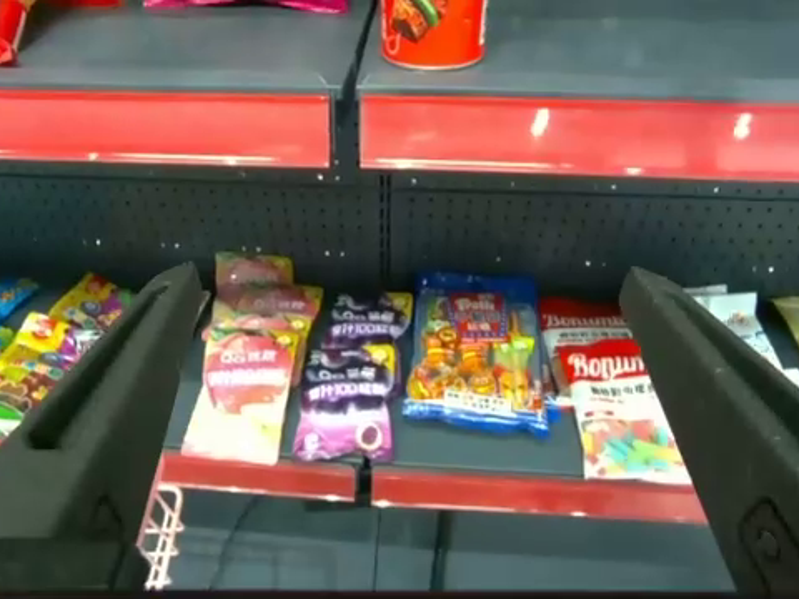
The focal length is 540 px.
With y measured upward from the image's bottom edge, which of the blue packet at (476, 390) or the can at (431, 27) comes first when sorting by y ascending?
=> the blue packet
Would a stick that only spans the distance from the camera to the can at (431, 27) be long enough to touch the blue packet at (476, 390) from the camera?
=> no
